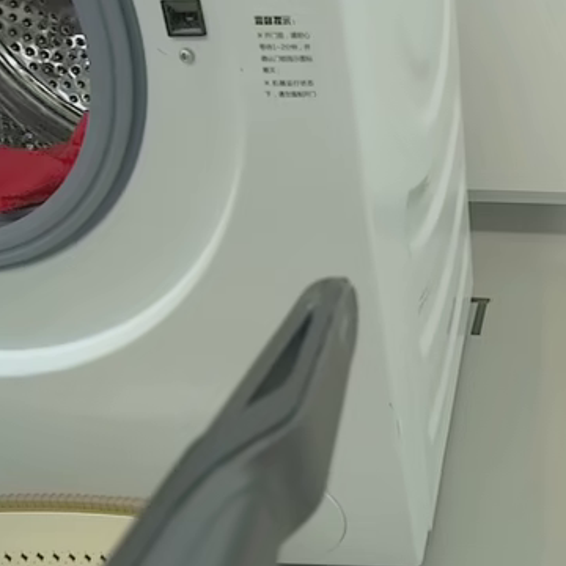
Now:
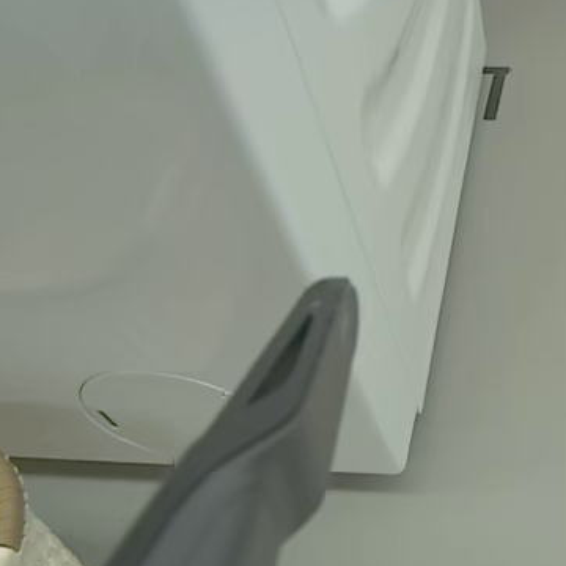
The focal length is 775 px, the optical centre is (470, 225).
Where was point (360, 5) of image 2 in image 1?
[421, 246]
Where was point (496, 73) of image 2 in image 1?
[480, 302]
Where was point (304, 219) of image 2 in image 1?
[394, 360]
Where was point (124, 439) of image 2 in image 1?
hidden
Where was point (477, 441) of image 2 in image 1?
[470, 555]
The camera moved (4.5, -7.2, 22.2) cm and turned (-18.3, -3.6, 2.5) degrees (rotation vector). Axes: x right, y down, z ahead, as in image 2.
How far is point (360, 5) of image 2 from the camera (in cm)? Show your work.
In image 1: (421, 246)
Lens distortion: small
Corrected for the turn = (421, 246) rotated by (18.3, 3.6, -2.5) degrees = (465, -7)
Shift in x = 465 - 360 = 105 px
Pixels from centre = 465 - 470 = -5 px
Depth = (focal length * move right - pixels from centre * move ahead) / shift = (775 * 4.5 - (-5) * 22.2) / 105 = (3487.5 - (-111)) / 105 = 3598.5 / 105 = 34.3 cm
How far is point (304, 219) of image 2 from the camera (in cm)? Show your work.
In image 1: (394, 360)
Lens distortion: small
Corrected for the turn = (394, 360) rotated by (18.3, 3.6, -2.5) degrees = (444, 112)
Shift in x = 444 - 304 = 140 px
Pixels from centre = 444 - 470 = -26 px
Depth = (focal length * move right - pixels from centre * move ahead) / shift = (775 * 4.5 - (-26) * 22.2) / 140 = (3487.5 - (-577.2)) / 140 = 4064.7 / 140 = 29.0 cm
